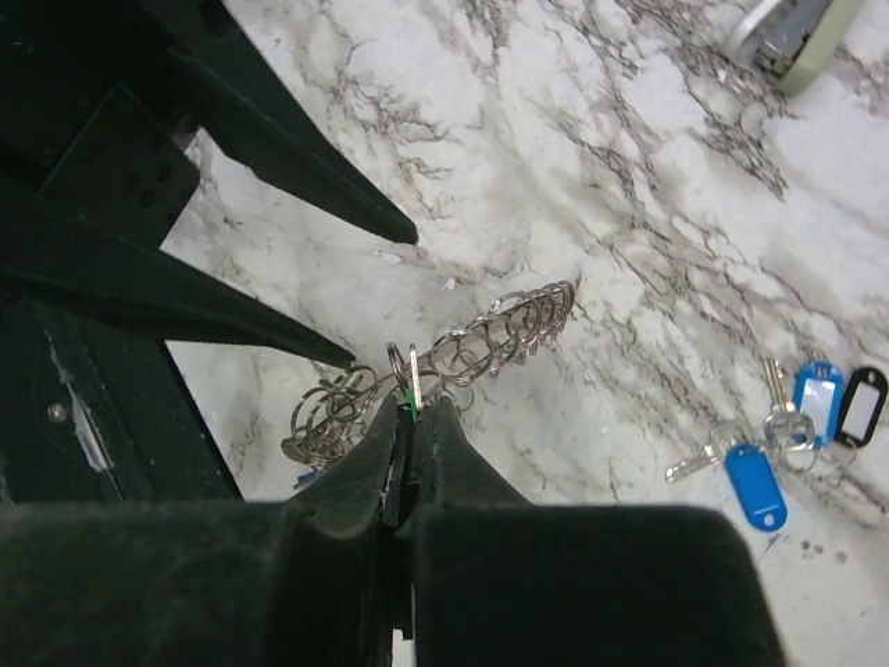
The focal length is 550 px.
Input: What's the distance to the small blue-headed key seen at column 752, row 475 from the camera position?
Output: Approximately 0.299 metres.
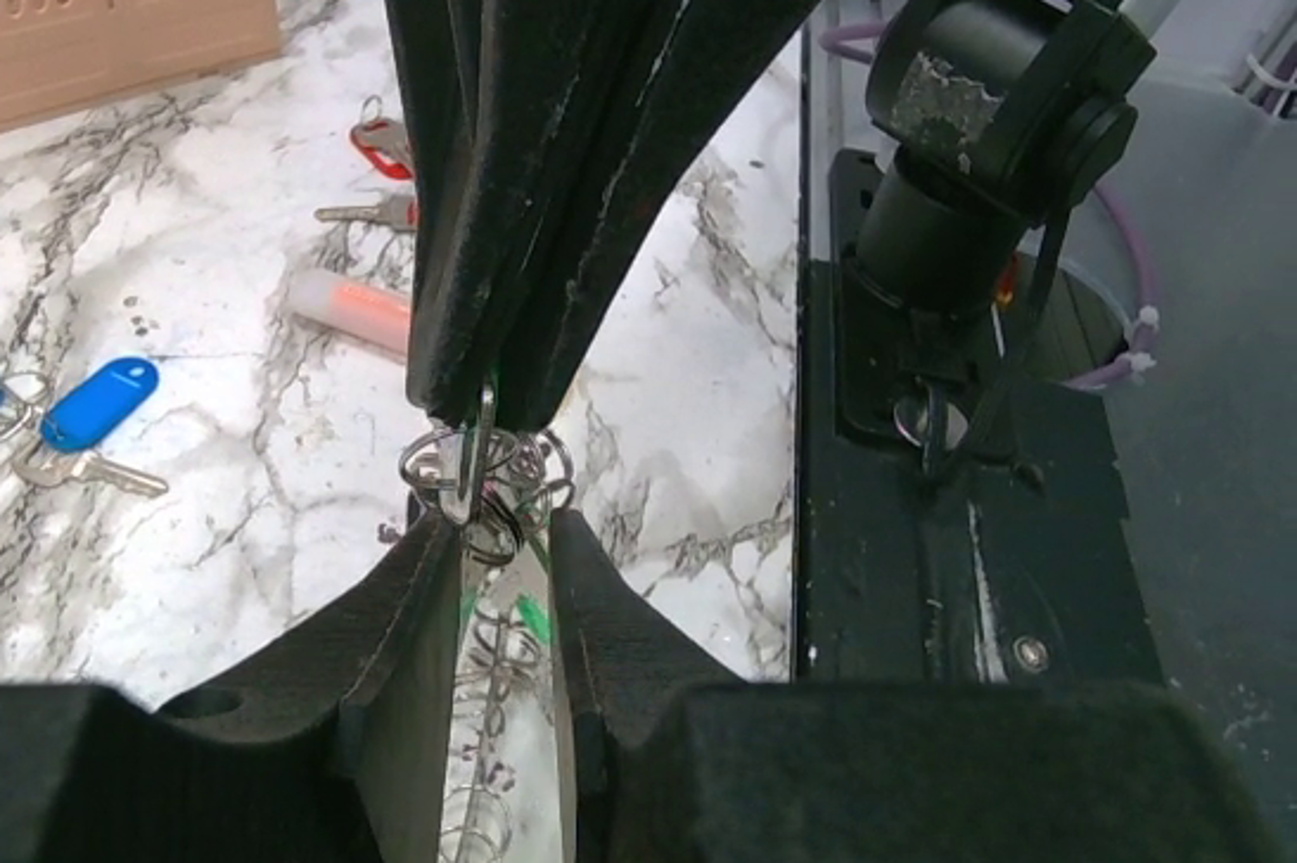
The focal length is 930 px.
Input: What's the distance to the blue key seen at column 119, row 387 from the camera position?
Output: Approximately 0.342 metres.
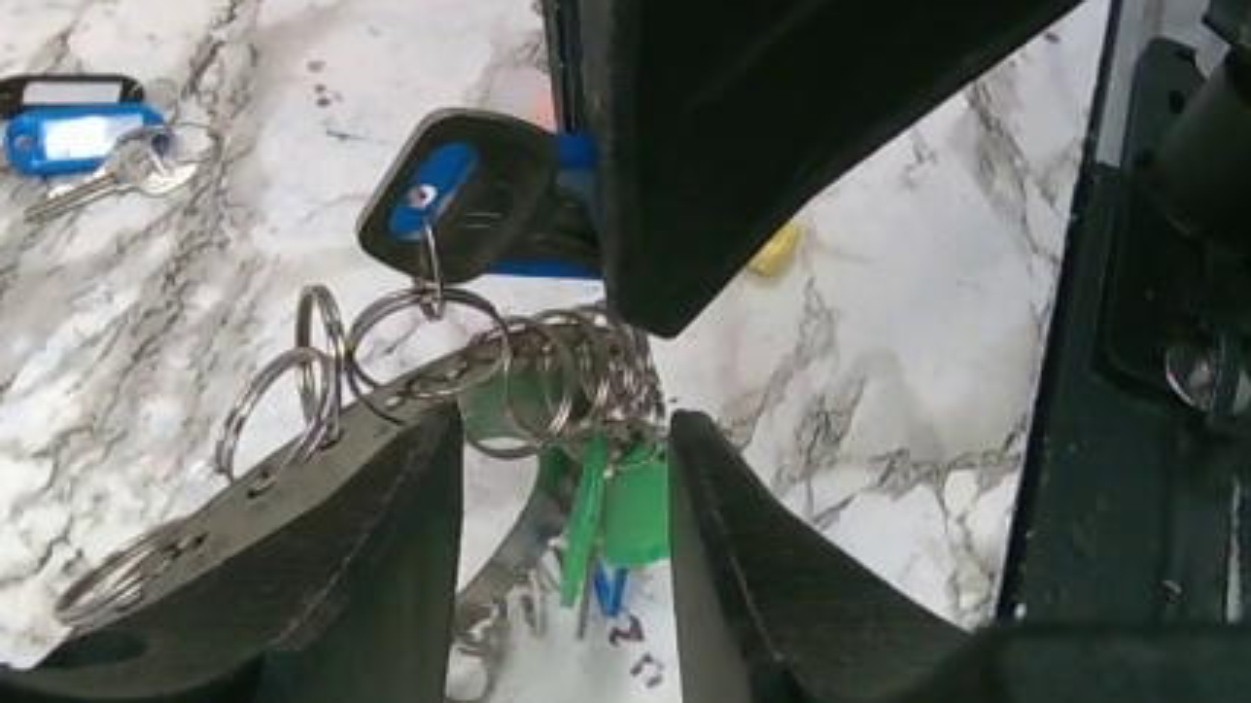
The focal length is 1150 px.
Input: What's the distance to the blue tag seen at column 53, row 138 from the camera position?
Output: Approximately 0.359 metres.
